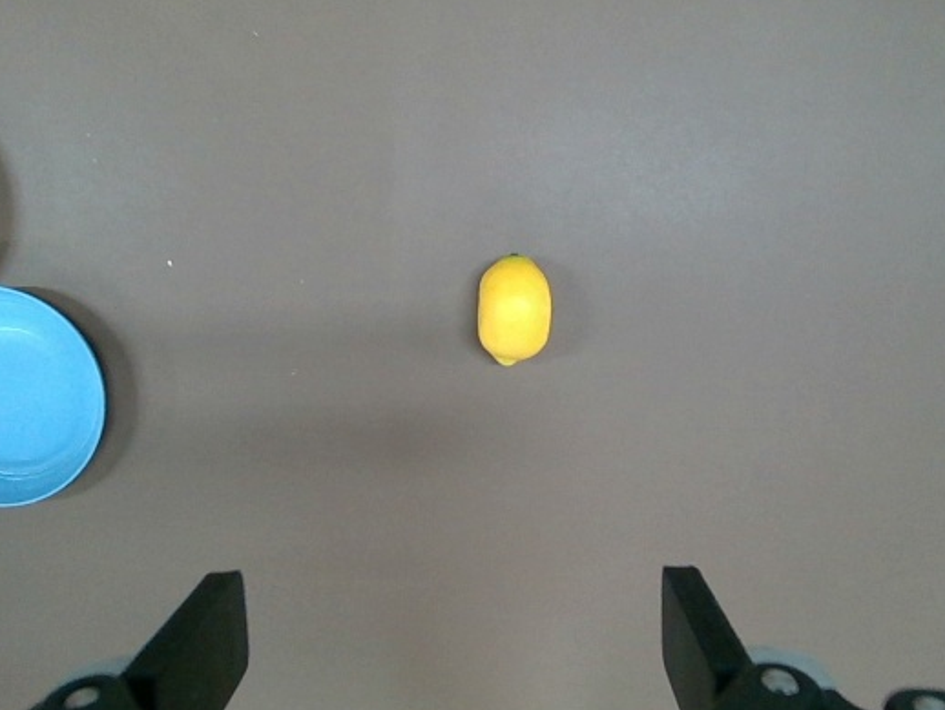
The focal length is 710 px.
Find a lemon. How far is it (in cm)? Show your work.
Position in the image: (515, 313)
Edges: (514, 254), (514, 362)
Span in the image = 362 - 254 = 108 px
True span: about 8.7 cm
Distance from the camera = focal length * true span / span in the image = 710 * 8.7 / 108 = 57.2 cm
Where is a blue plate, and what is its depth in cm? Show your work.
Position in the image: (8, 380)
Edges: (9, 289), (9, 506)
Span in the image = 506 - 289 = 217 px
True span: about 19.7 cm
Distance from the camera = focal length * true span / span in the image = 710 * 19.7 / 217 = 64.5 cm
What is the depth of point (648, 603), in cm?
65.7
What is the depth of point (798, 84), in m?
0.594
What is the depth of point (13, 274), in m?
0.629
